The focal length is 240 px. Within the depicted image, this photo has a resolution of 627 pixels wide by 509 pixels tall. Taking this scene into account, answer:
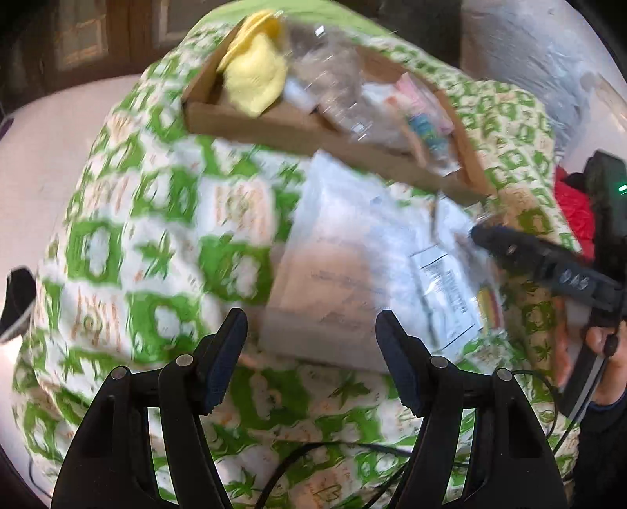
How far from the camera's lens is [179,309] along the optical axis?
0.341 feet

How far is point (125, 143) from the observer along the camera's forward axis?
0.120 metres

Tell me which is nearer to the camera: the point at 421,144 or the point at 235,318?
the point at 235,318

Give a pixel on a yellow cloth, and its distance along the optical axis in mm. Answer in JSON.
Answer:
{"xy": [255, 82], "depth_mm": 149}

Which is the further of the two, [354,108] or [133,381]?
[354,108]

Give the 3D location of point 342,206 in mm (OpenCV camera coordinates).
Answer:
(23, -33, 159)

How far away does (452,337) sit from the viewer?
156 millimetres

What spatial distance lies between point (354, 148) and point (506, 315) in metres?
0.230

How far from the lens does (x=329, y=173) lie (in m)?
0.166

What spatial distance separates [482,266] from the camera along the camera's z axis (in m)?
0.193

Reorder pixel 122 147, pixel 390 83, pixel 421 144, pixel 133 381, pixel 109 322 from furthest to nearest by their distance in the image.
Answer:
1. pixel 390 83
2. pixel 421 144
3. pixel 122 147
4. pixel 109 322
5. pixel 133 381

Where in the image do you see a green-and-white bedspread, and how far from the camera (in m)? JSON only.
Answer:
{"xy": [157, 243], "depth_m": 0.107}

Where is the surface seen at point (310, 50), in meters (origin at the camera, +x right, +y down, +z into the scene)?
(0.002, -0.185, 0.159)

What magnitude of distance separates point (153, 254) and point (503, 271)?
0.321 m

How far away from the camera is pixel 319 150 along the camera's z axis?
15.9cm

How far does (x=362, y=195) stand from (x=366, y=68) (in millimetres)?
224

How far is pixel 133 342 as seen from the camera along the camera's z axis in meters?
0.089

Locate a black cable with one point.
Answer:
(299, 452)

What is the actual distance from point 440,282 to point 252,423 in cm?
15.6

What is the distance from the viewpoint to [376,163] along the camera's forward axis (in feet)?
0.566

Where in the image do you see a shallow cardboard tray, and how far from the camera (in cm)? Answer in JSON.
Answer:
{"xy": [274, 127], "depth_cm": 13.6}
